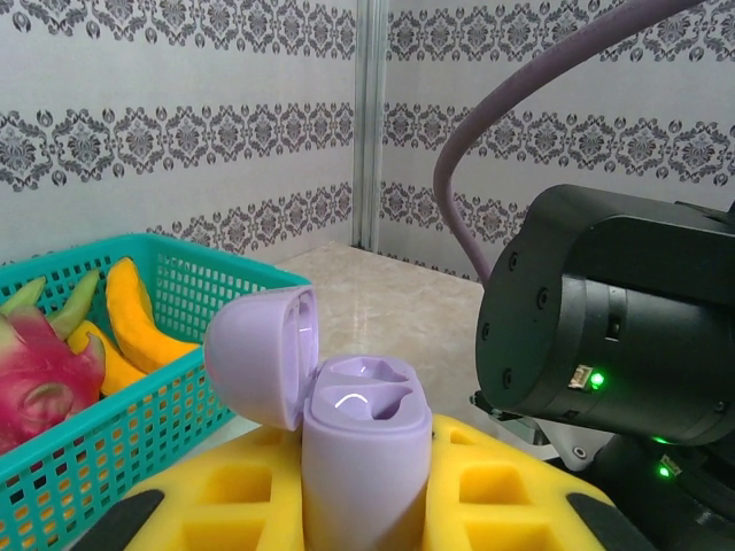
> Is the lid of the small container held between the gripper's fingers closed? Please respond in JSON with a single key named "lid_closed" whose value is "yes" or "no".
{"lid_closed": "no"}
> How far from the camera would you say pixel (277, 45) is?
0.610 m
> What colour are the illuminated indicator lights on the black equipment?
Bright green.
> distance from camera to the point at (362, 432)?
0.062 m
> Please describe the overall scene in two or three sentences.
A gripper with yellow fingers holds a small lilac container with its lid open, above a pale, marbled surface. To the left is a teal perforated basket containing a dragon fruit and yellow and green items resembling produce, and to the right is black robotic equipment with green indicator lights. The walls behind are covered in pale wallpaper with bands of dark ornamental patterns.
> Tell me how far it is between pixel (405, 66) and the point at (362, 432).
0.757 m
